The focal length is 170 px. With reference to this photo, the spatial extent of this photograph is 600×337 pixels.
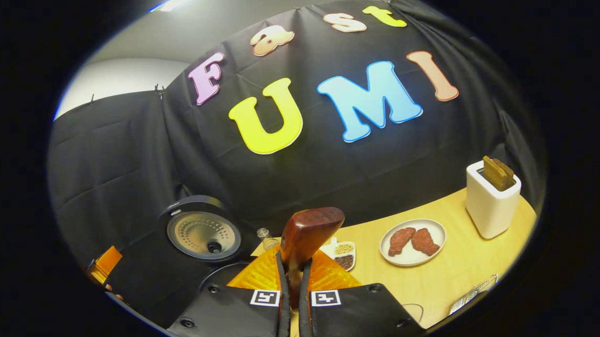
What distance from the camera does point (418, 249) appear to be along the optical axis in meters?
0.331

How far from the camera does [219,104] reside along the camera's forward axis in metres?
0.784

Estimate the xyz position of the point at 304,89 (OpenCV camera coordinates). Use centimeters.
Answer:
(2.2, -39.1, 65.3)

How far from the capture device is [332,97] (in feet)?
2.055

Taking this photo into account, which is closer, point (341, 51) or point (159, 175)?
point (341, 51)

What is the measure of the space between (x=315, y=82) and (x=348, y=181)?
0.501m

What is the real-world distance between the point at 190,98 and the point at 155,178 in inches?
25.18

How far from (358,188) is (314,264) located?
628 millimetres

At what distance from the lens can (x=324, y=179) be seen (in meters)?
0.710

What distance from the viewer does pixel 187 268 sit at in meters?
0.665

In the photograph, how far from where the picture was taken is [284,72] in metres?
0.658

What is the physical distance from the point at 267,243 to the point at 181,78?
4.439 feet

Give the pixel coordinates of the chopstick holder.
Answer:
[490, 204]

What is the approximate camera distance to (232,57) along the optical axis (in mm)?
713

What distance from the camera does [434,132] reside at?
0.539 m

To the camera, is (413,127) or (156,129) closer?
(413,127)

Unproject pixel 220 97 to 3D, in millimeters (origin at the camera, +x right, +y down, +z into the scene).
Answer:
(-437, -452, 777)

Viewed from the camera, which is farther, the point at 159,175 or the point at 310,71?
the point at 159,175
